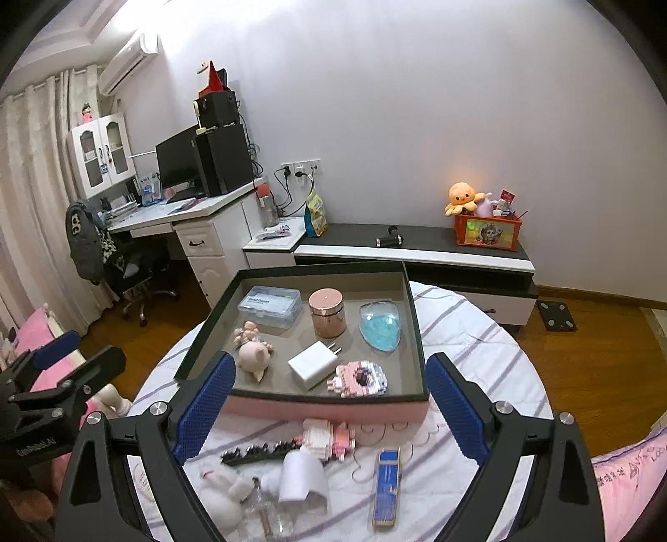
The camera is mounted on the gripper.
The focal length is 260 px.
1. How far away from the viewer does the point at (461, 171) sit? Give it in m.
1.092 metres
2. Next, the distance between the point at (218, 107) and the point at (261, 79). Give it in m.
0.322 metres
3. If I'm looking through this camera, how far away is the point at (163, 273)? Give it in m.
1.688 metres
